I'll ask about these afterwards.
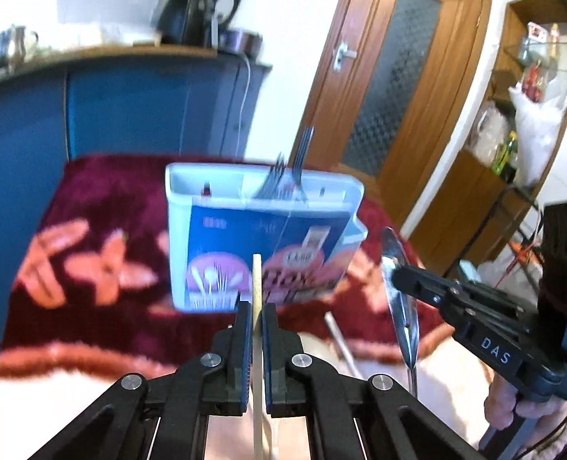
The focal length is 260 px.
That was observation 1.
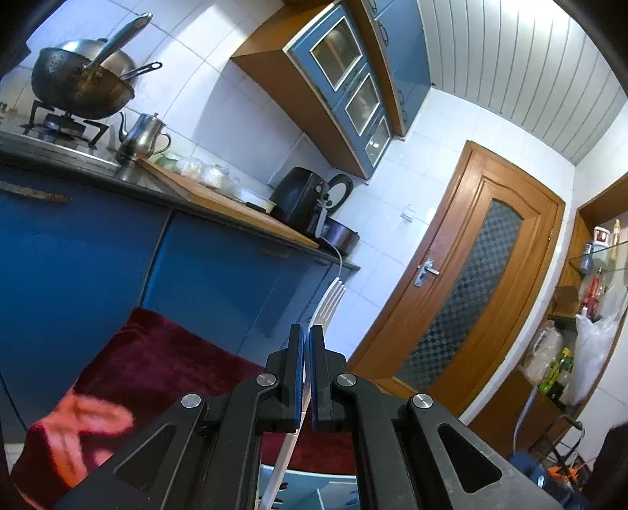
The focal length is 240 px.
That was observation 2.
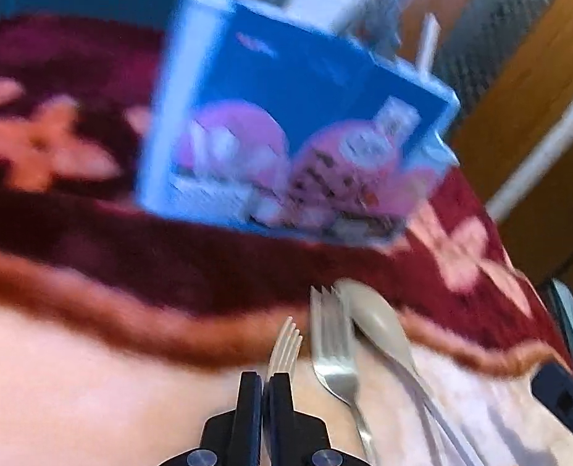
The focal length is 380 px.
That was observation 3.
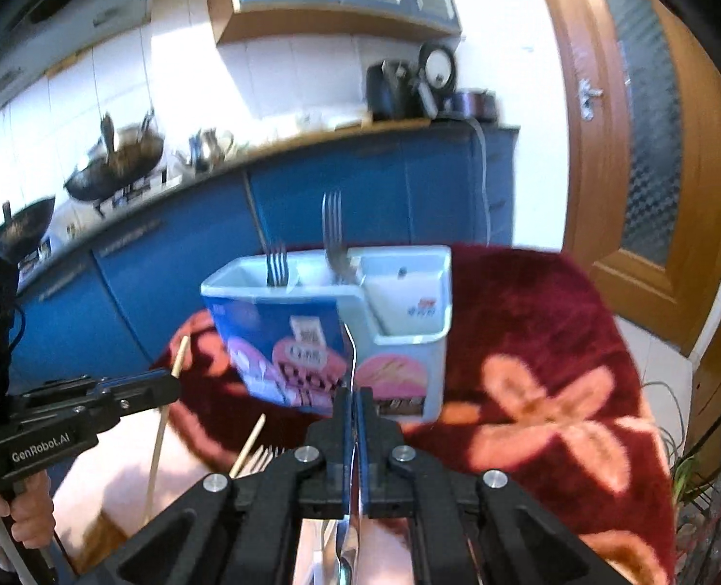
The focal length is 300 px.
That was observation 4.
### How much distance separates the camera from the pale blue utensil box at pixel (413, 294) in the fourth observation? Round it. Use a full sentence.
From the look of it, the pale blue utensil box at pixel (413, 294) in the fourth observation is 0.23 metres from the camera.

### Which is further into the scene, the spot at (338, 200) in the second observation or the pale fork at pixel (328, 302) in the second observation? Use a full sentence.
Checking the spot at (338, 200) in the second observation against the pale fork at pixel (328, 302) in the second observation, the farther from the camera turns out to be the spot at (338, 200) in the second observation.

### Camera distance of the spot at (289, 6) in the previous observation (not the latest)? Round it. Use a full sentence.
The distance from the camera to the spot at (289, 6) in the previous observation (not the latest) comes out to 1.38 metres.

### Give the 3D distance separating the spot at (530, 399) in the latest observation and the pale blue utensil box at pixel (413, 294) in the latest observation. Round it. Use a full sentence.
The straight-line distance between the spot at (530, 399) in the latest observation and the pale blue utensil box at pixel (413, 294) in the latest observation is 0.14 metres.

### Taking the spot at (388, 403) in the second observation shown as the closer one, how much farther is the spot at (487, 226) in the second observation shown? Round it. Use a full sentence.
The spot at (487, 226) in the second observation shown is more remote from the camera than the spot at (388, 403) in the second observation shown by 1.10 metres.

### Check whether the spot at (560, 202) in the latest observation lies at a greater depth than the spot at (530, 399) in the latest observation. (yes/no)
Yes

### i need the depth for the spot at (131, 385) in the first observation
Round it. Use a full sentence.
The spot at (131, 385) in the first observation has a depth from the camera of 0.06 metres.

